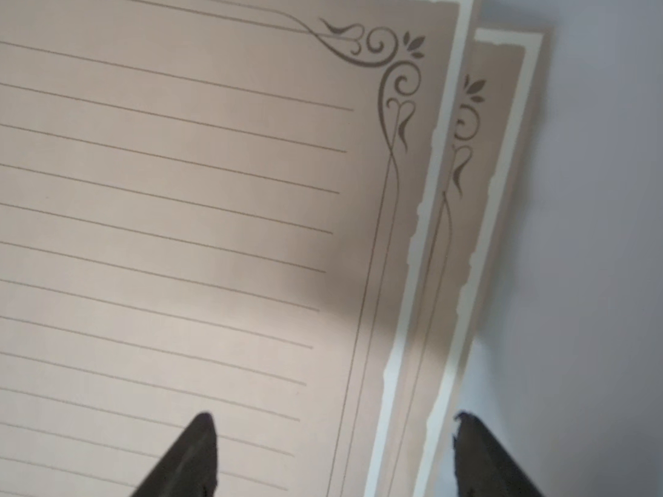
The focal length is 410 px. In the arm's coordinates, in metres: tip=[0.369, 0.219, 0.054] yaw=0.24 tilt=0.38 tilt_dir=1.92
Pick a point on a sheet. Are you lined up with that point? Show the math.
Sheet: pixel (28, 302)
Spot straight below the gripper: (341, 351)
Gap right in the image ≈ -0.104 m
Gap up in the image ≈ 0.014 m
Image right, in the arm's axes = (cos(yaw), sin(yaw)) = (cos(0.24), sin(0.24)) = (0.971, 0.238)
Image up, in the arm's axes = (-sin(yaw), cos(yaw)) = (-0.238, 0.971)
Move = gap right × image right + gap up × image up = -0.104 × (0.971, 0.238) + 0.014 × (-0.238, 0.971) = (-0.104, -0.011) m
New position = tip + move = (0.369, 0.219) + (-0.104, -0.011) = (0.265, 0.208) m
Distance to move = √((-0.104)² + (-0.011)²) = 0.105 m
Lined up (within 0.02 m)? 0.105 ≥ 0.02, so no
